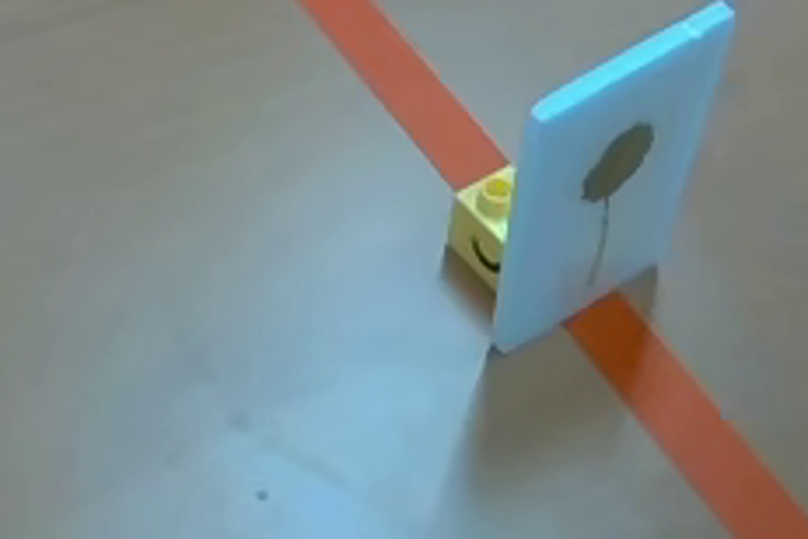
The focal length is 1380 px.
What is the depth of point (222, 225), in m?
0.35
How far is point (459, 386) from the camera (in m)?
0.33
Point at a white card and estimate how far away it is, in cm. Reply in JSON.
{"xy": [606, 155], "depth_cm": 30.4}
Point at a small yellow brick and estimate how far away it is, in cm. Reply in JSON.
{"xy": [480, 208], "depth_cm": 33.9}
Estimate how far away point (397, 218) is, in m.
0.35
